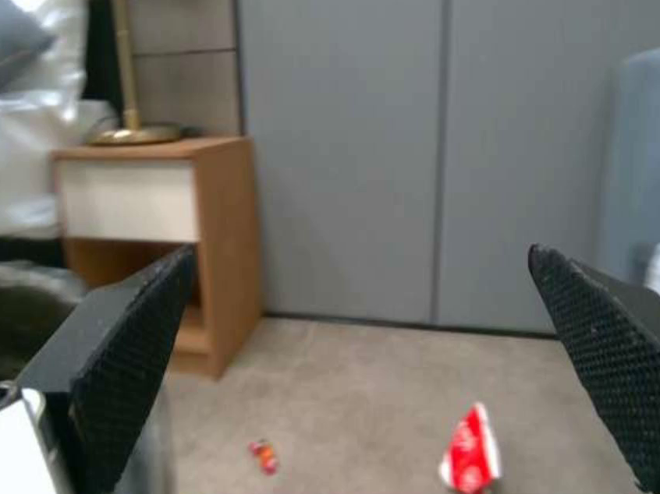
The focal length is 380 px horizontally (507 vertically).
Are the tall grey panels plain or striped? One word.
Plain
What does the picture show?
A gripper's two dark fingers frame a carpeted room with a wooden nightstand, tall grey panels and a couple of small red items on the floor.
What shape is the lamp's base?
The lamp's base is round.
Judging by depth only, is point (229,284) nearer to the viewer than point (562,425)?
no
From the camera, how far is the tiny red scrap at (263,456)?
76.8 centimetres
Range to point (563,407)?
87.4 centimetres
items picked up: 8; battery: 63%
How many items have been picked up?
8 items have been picked up.
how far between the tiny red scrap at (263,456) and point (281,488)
8.0 centimetres
